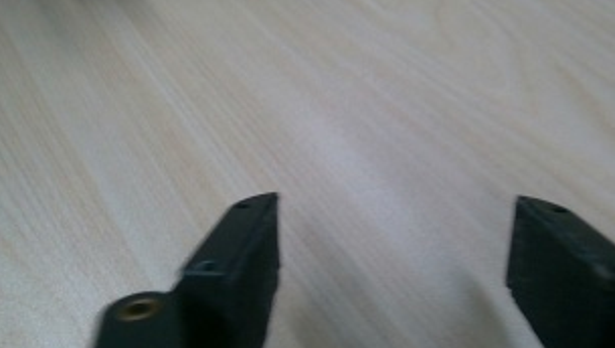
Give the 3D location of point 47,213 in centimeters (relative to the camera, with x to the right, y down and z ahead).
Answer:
(-7.8, 1.2, 14.1)

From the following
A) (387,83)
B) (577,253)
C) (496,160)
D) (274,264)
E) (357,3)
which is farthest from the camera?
(357,3)

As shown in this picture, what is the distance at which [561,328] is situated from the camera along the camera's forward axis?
7.0 cm

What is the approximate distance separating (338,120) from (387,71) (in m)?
0.03

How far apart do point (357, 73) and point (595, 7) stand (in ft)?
0.34

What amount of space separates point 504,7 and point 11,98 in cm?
18.9

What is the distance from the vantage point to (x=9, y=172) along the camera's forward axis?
0.15m

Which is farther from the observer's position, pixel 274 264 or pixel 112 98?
pixel 112 98

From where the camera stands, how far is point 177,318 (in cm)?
6.4

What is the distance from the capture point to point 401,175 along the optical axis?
135 mm

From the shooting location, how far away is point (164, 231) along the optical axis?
134 millimetres

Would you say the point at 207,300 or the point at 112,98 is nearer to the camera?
the point at 207,300

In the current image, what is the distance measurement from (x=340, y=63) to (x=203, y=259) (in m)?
0.11

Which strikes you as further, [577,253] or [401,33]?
[401,33]

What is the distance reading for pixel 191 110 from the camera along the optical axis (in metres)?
0.16

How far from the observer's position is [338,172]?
0.14 metres

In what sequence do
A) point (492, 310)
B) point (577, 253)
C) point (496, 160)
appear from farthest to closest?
point (496, 160) > point (492, 310) > point (577, 253)

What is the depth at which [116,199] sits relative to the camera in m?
0.14

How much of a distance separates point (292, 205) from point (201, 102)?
0.05 metres

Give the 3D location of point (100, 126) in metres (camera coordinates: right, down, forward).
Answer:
(-0.070, -0.016, 0.157)

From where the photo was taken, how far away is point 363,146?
14.3 centimetres

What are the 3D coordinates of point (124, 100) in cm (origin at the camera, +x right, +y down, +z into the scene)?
(-6.4, -2.6, 16.3)

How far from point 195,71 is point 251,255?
0.11 meters
